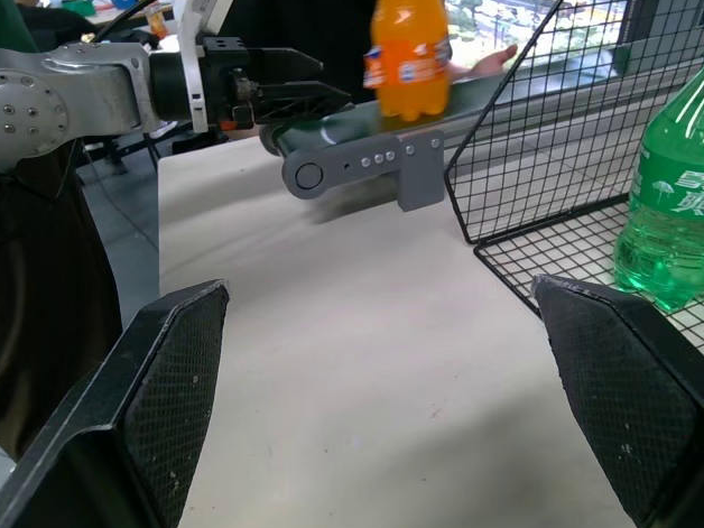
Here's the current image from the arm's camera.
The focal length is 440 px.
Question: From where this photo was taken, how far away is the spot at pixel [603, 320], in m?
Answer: 0.076 metres

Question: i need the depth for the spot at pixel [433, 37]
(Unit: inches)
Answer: 13.7 inches

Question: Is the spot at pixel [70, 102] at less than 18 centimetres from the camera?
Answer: No

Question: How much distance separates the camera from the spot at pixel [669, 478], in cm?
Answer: 6.2 centimetres

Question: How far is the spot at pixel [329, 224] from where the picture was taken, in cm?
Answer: 38.9 centimetres

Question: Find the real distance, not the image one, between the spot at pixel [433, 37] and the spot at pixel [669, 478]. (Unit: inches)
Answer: 13.9 inches

